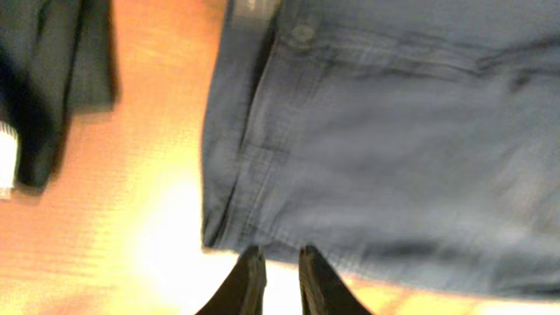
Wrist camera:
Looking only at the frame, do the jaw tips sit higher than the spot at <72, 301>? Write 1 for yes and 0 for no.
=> 1
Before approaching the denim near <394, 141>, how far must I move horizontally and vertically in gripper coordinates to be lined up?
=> Right: 10.3cm; down: 2.8cm
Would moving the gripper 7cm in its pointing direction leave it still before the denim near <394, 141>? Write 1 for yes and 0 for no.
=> 1
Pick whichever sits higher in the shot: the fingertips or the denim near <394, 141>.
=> The denim near <394, 141>
